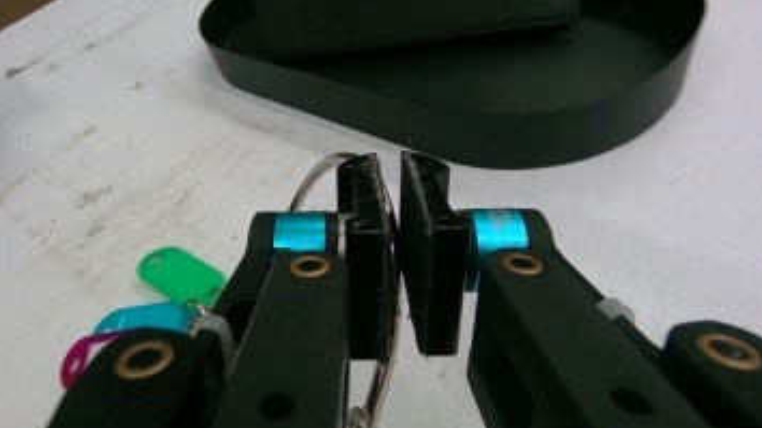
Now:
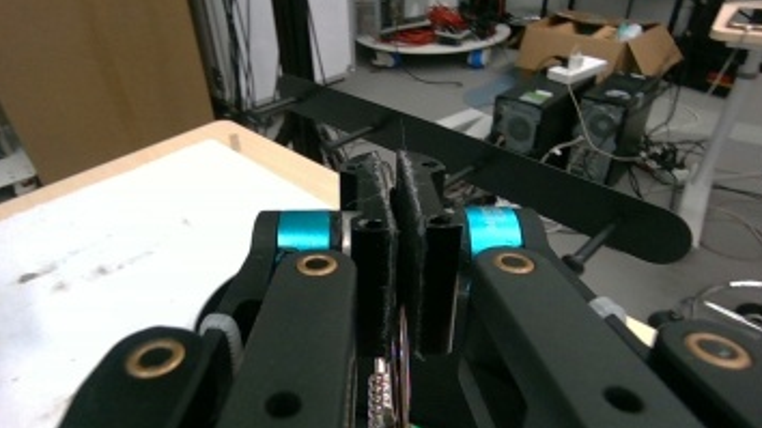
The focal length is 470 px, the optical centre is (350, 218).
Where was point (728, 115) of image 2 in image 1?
out of view
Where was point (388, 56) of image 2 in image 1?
out of view
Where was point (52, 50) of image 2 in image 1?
out of view
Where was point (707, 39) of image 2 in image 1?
out of view
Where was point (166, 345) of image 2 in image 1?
on the gripper
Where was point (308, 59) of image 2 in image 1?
out of view
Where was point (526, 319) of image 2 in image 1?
on the gripper
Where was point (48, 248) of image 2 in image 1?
[29, 49]
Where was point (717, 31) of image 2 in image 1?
out of view
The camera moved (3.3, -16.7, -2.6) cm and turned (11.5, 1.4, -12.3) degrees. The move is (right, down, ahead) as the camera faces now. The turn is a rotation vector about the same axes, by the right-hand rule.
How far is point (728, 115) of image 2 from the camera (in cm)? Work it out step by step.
In image 1: out of view, so can't triangulate
Depth by eye ≈ 133.7 cm
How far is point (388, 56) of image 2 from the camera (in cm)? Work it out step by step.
In image 1: out of view, so can't triangulate
Depth by eye ≈ 278.3 cm
